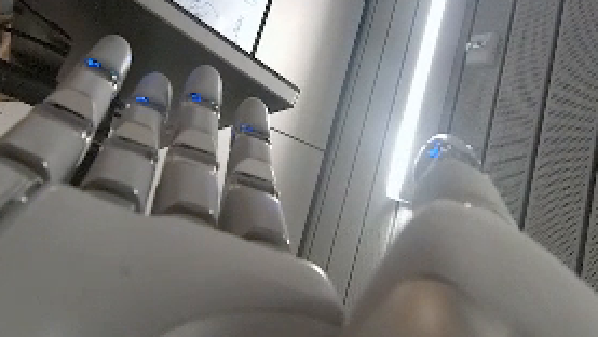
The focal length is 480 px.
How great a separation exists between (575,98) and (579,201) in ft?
1.013

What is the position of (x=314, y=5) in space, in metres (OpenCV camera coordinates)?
(0.079, -0.831, 2.534)

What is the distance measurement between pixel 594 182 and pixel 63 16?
1430 millimetres

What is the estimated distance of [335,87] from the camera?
264.5 cm

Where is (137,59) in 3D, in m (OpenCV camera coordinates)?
(-0.222, -0.139, 0.631)

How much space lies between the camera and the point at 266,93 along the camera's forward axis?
0.629 m

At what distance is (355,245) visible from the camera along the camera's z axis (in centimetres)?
224.0

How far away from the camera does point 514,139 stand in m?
1.676

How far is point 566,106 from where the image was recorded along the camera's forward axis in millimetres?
1544

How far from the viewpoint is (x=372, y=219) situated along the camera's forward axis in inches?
85.72

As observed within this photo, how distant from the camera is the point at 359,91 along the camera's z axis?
98.80 inches

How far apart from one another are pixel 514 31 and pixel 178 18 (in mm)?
1592

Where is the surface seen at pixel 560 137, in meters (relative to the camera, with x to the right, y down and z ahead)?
(0.819, -0.100, 1.540)

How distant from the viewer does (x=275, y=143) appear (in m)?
2.519

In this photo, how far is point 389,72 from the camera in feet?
7.721

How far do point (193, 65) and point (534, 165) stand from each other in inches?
52.64
